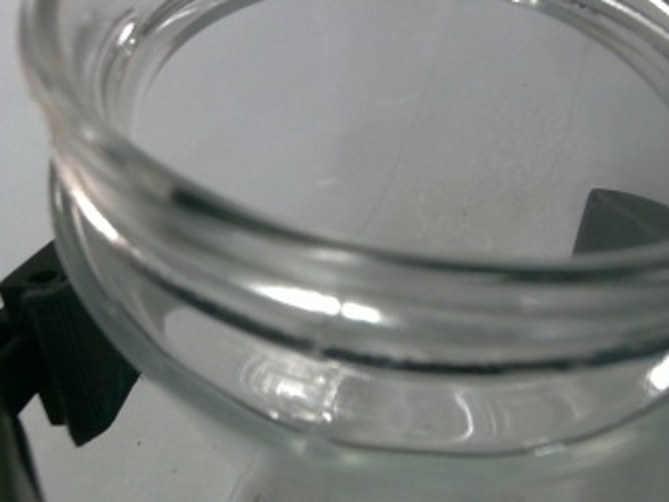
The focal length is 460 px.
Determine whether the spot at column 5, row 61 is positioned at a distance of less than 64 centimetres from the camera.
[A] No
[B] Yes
B
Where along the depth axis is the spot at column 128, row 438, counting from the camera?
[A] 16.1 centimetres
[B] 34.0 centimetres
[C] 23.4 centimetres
A
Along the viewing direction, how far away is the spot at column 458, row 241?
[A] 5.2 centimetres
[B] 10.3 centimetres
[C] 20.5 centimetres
C
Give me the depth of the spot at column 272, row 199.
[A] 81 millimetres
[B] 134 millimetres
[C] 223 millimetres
C
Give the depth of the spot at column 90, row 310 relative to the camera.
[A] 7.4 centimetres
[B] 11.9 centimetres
A
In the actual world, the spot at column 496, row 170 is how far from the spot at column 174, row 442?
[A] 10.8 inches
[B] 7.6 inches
B
